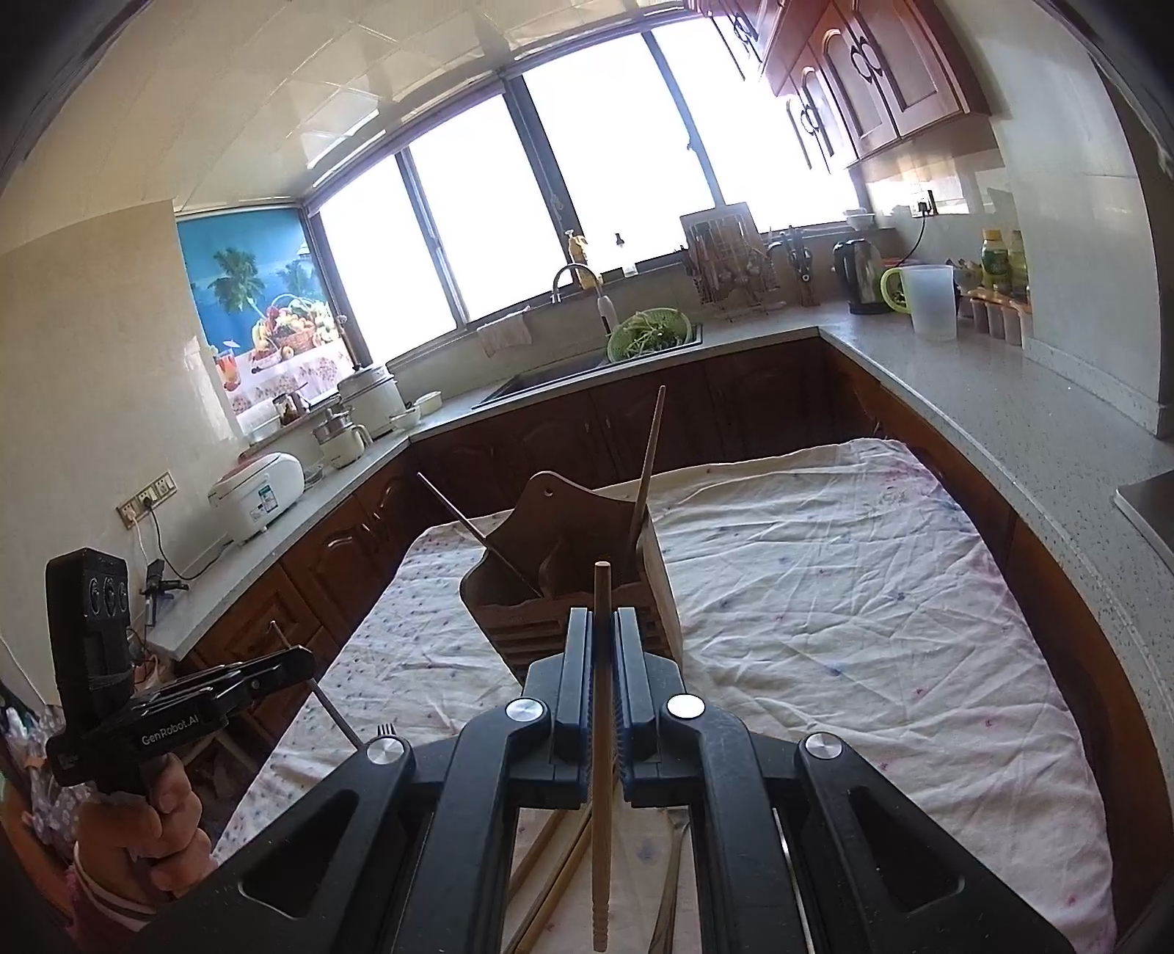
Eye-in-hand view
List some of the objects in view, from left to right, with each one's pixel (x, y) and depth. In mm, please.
1. white rice cooker: [252, 495], 1118 mm
2. white rice cooker: [373, 397], 1749 mm
3. white towel: [511, 330], 1846 mm
4. brown utensil holder: [558, 528], 367 mm
5. yellow bottle: [577, 245], 1625 mm
6. green colander: [649, 331], 1487 mm
7. black electric kettle: [859, 266], 1012 mm
8. clear plastic pitcher: [927, 293], 689 mm

